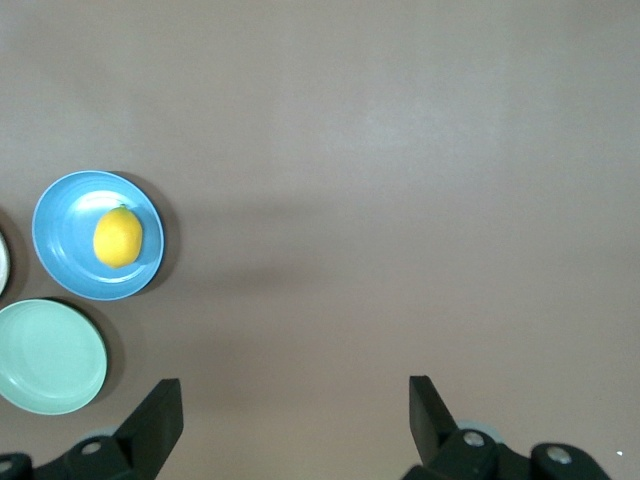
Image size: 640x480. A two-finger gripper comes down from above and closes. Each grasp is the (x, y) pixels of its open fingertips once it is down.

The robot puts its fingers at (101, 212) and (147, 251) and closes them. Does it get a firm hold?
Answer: Yes

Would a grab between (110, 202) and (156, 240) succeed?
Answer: No

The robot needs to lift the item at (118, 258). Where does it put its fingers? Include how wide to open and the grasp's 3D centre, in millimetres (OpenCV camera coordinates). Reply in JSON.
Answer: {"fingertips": [[93, 229], [150, 246]], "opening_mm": 88, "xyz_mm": [-294, -5, 564]}

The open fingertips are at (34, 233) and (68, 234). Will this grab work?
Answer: Yes

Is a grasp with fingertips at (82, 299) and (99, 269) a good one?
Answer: Yes

